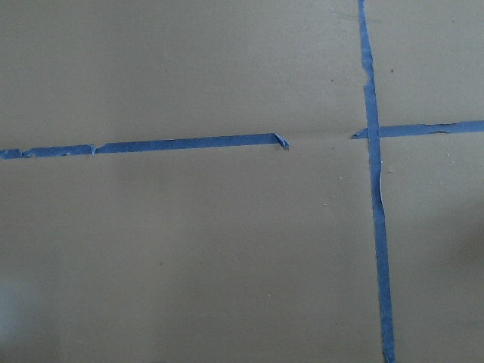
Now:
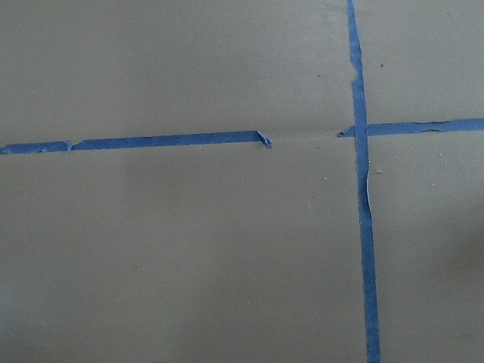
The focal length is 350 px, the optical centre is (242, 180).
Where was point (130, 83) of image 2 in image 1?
[151, 88]
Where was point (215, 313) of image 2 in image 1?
[238, 306]
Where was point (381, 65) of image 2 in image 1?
[391, 70]
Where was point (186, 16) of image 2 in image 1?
[204, 23]
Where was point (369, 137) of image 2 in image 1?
[381, 138]
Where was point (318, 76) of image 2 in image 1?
[331, 80]
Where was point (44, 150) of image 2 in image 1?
[68, 153]
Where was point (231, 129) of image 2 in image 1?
[250, 132]
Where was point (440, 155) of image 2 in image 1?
[448, 155]
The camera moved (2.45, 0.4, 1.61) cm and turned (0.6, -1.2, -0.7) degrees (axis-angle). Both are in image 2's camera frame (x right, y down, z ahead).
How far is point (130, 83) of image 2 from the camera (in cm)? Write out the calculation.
Match in image 1: (151, 88)
Lens distortion: small
Corrected for the turn = (151, 88) rotated by (-0.6, 1.2, 0.7) degrees = (160, 91)
Disparity in x = 160 - 130 = 30 px
Pixels from centre = 160 - 242 = -82 px
Depth = (focal length * move right - pixels from centre * move ahead) / disparity = (350 * 2.45 - (-82) * 1.61) / 30 = (857.5 - (-132.02)) / 30 = 989.52 / 30 = 33.0 cm
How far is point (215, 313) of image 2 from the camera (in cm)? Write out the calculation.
Match in image 1: (238, 306)
Lens distortion: small
Corrected for the turn = (238, 306) rotated by (-0.6, 1.2, 0.7) degrees = (244, 310)
Disparity in x = 244 - 215 = 29 px
Pixels from centre = 244 - 242 = 2 px
Depth = (focal length * move right - pixels from centre * move ahead) / disparity = (350 * 2.45 - 2 * 1.61) / 29 = (857.5 - 3.22) / 29 = 854.28 / 29 = 29.5 cm
